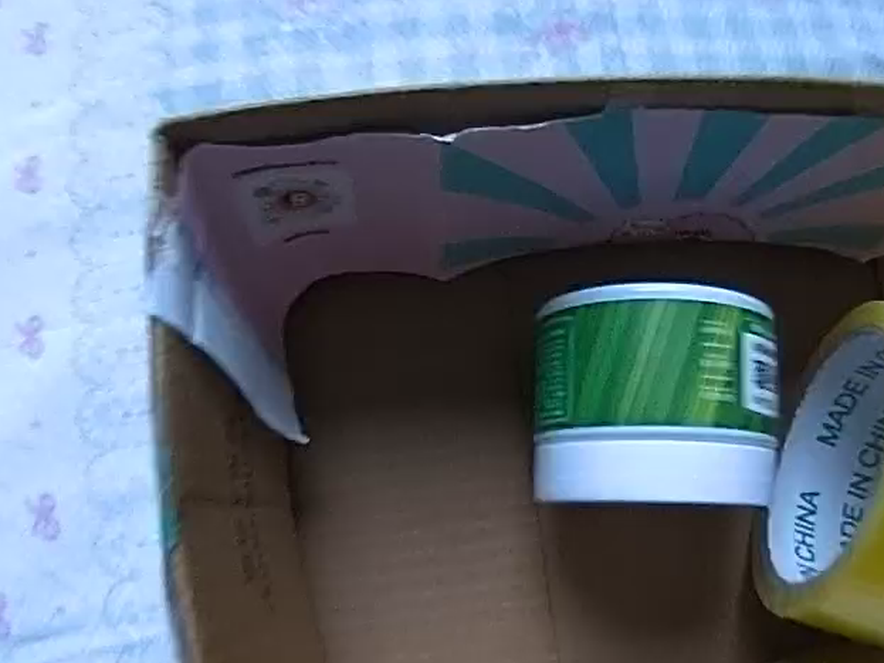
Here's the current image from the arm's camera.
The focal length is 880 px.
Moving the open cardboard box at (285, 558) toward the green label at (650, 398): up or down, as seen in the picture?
Up
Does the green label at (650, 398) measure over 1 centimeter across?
Yes
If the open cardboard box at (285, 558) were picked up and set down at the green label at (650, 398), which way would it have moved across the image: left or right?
Right
